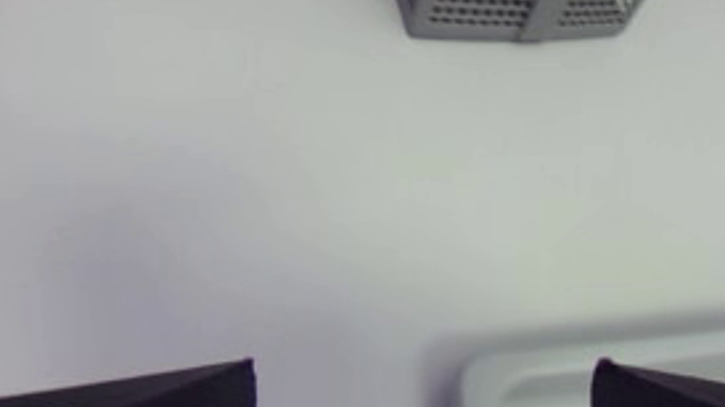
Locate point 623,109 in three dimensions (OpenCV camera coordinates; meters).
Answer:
(0.149, -0.055, 0.320)

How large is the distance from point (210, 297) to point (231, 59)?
0.131 metres

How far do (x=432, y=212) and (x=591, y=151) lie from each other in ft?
0.323

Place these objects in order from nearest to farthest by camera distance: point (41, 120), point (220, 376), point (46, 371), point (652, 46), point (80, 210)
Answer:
point (220, 376) < point (46, 371) < point (80, 210) < point (41, 120) < point (652, 46)

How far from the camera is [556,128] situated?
0.307 metres

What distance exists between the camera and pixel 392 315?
249 mm

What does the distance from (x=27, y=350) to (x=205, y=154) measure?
122mm

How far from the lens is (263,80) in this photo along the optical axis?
302mm

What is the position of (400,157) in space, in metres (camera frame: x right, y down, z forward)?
(0.018, -0.022, 0.287)

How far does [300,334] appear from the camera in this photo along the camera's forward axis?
241 millimetres

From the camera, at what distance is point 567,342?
249 millimetres

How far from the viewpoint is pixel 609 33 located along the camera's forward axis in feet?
1.135

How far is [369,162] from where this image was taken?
28.4 cm

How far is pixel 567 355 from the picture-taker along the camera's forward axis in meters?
0.209

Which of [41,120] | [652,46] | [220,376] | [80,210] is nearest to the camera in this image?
[220,376]

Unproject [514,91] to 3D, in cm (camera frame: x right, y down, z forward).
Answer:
(8.2, -6.2, 31.6)

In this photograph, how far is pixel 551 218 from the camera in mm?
280

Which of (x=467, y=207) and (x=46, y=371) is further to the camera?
(x=467, y=207)

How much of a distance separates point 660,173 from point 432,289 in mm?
150

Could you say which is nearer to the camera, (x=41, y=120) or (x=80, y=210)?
(x=80, y=210)

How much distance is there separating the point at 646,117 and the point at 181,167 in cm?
25.6

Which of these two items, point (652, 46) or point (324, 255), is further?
point (652, 46)

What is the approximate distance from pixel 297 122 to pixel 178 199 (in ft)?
0.227
